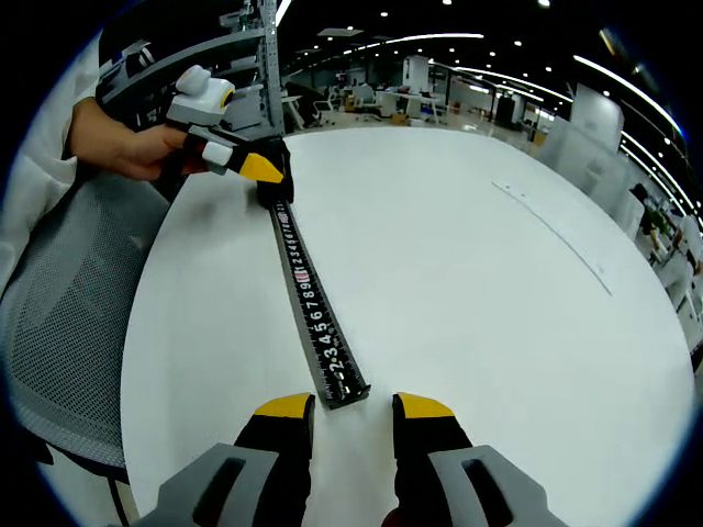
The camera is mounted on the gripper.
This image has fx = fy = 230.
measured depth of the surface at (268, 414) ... 8.1 cm.
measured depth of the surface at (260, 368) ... 13.8 cm.
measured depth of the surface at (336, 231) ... 22.8 cm.
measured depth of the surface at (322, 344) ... 14.5 cm.
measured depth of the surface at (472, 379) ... 13.3 cm.
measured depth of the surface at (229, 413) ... 11.6 cm.
